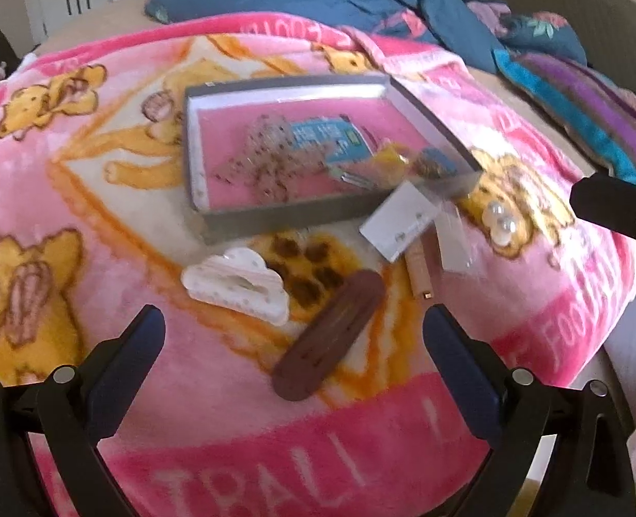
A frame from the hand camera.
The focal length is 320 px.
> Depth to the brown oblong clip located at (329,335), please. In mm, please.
I'd estimate 216 mm.
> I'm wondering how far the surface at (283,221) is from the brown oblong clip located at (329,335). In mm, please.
roughly 103 mm
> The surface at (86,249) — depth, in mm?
229 mm from the camera.
